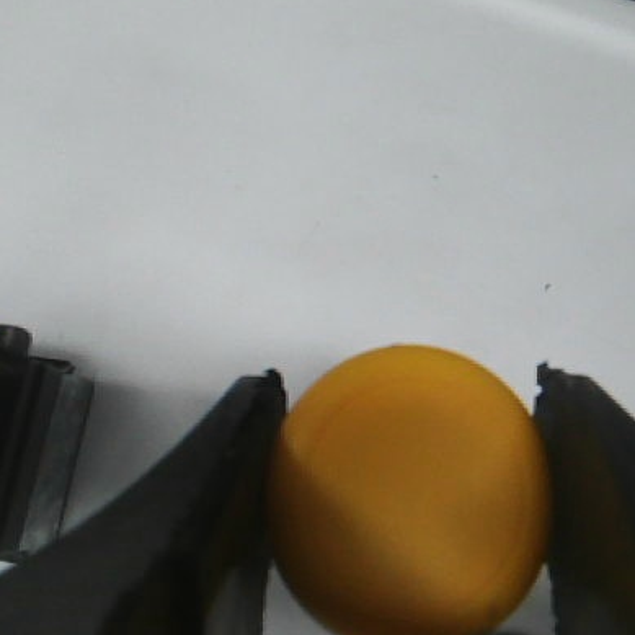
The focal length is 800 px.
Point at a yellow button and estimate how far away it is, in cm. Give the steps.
Position in the image: (410, 490)
Endpoints: (270, 500), (549, 500)
Apparent span = 549 - 270 = 279 px
Physical span ≈ 3.7 cm
Depth = focal length × physical span / apparent span = 800 × 3.7 / 279 = 10.6 cm
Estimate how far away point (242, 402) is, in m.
0.108
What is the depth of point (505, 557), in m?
0.104
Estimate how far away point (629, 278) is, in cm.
19.8
